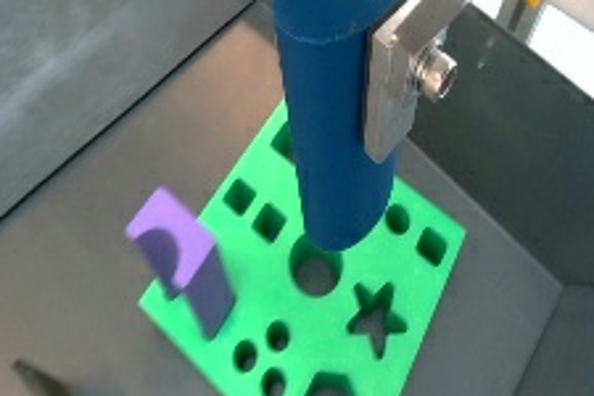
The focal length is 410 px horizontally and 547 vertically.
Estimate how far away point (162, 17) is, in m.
0.544
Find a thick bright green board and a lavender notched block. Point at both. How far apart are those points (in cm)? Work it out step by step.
Thick bright green board: pixel (281, 349), depth: about 40.4 cm
Lavender notched block: pixel (172, 244), depth: about 31.8 cm
Difference across the image: about 11.7 cm
Depth difference = 40.4 - 31.8 = 8.6 cm
Straight-line distance = sqrt(difference across the image^2 + depth difference^2) = sqrt(11.7^2 + 8.6^2) = 14.5 cm
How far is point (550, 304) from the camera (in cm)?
44.6
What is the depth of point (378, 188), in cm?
17.3
